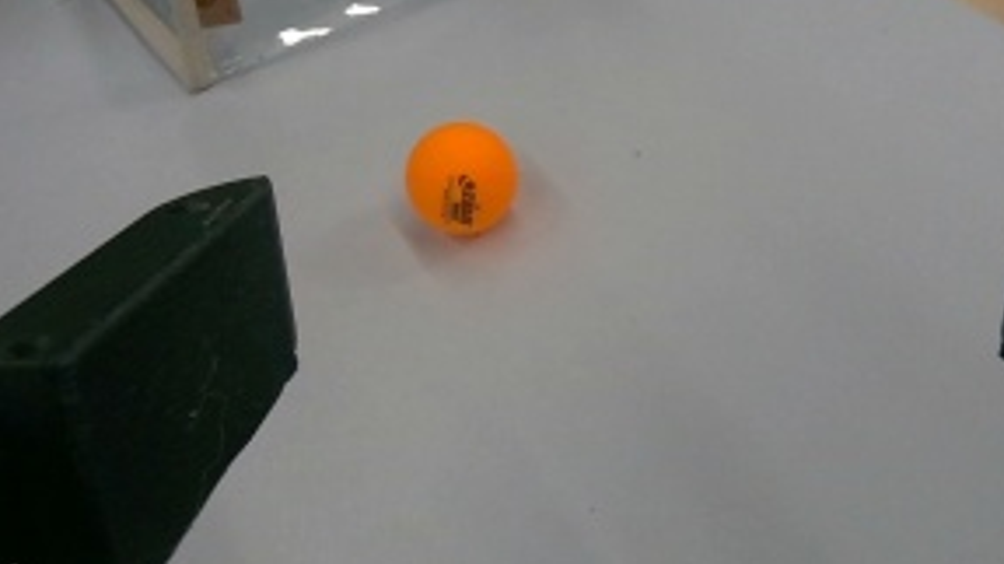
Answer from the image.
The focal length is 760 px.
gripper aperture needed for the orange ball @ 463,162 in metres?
I'd put it at 0.038 m.
